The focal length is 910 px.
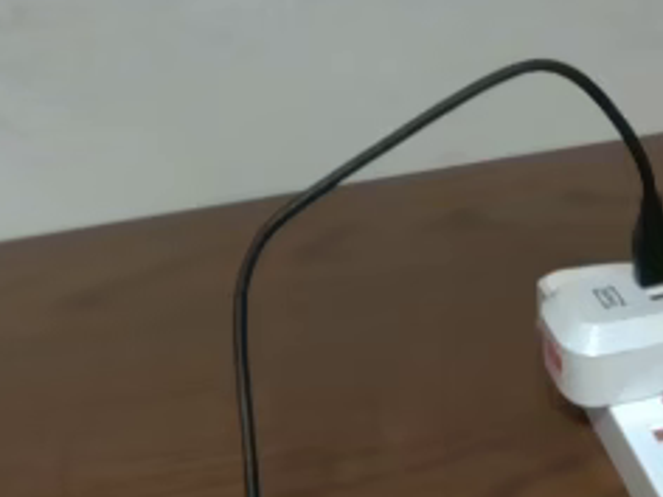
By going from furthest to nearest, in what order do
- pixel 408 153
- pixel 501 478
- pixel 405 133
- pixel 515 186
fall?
1. pixel 408 153
2. pixel 515 186
3. pixel 405 133
4. pixel 501 478

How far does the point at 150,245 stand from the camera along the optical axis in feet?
1.907

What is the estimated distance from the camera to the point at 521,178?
1.903 feet

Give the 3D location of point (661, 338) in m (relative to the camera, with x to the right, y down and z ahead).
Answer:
(0.124, 0.034, 0.332)

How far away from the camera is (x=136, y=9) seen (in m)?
0.566

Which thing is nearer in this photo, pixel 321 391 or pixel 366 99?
pixel 321 391

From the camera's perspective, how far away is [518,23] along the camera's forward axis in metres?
0.588

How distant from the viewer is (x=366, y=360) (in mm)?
426

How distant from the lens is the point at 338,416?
1.287 ft

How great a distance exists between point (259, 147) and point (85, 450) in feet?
0.873

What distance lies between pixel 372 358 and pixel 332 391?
29 millimetres

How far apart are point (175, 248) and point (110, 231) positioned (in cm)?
6.3

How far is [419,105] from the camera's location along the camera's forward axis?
606 mm

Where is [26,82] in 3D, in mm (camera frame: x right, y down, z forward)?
(-186, -101, 580)

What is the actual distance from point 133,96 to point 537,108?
26.4 centimetres

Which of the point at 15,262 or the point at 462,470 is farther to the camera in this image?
the point at 15,262

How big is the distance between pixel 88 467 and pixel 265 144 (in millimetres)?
279

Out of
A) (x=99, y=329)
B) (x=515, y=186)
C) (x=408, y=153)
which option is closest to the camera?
(x=99, y=329)

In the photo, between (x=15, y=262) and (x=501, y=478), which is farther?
(x=15, y=262)

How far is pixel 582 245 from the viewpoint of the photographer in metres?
0.491

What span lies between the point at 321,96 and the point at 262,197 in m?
0.079

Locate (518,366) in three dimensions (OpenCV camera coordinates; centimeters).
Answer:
(8.4, 5.3, 40.3)

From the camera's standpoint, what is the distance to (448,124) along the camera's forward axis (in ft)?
2.014
